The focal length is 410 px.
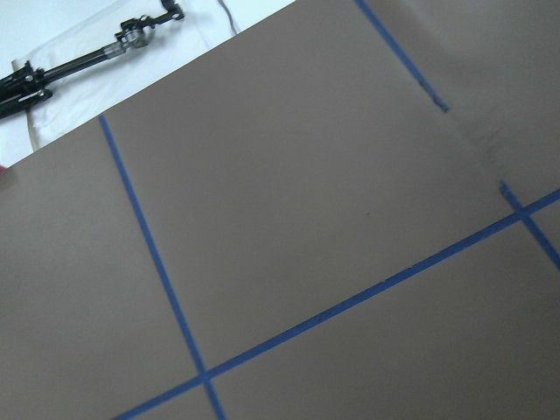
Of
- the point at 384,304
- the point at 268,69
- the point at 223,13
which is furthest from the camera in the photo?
the point at 223,13

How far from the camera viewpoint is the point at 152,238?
52.6cm

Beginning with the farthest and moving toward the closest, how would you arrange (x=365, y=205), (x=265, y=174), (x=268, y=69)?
(x=268, y=69), (x=265, y=174), (x=365, y=205)

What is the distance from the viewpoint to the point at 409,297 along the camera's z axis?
0.44 m

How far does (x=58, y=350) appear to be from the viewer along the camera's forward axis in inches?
20.18

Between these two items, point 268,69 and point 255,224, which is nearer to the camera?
point 255,224

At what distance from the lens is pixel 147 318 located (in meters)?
0.50

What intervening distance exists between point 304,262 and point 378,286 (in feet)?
0.29

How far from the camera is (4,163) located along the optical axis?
73.8 cm

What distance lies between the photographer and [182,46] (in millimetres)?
722

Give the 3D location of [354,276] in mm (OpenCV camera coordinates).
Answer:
(84, 73, 458)

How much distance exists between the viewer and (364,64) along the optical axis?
52.3cm

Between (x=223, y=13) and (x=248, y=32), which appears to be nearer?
(x=248, y=32)

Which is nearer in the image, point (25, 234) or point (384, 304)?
point (384, 304)

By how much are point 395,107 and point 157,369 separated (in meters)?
0.42

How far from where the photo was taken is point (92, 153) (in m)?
0.58

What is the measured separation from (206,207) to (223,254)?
0.07 meters

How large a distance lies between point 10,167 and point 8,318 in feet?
0.73

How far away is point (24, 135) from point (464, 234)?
0.76 metres

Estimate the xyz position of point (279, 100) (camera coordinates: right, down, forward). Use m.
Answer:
(-0.001, -0.148, 0.538)

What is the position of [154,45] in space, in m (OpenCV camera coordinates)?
(-0.228, -0.303, 0.736)

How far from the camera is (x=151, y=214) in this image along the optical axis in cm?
53.5

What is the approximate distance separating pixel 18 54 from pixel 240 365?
75.8 cm
